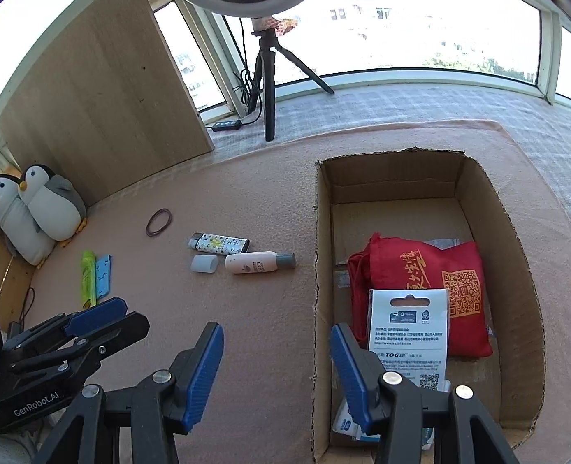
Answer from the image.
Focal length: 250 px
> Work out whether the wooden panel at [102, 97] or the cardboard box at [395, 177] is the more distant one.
The wooden panel
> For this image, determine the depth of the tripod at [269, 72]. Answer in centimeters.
About 36.1 centimeters
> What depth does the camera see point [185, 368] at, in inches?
About 3.0 inches
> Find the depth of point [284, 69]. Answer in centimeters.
About 48.7 centimeters
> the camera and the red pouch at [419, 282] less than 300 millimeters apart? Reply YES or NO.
YES
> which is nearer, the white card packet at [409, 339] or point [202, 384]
Point [202, 384]
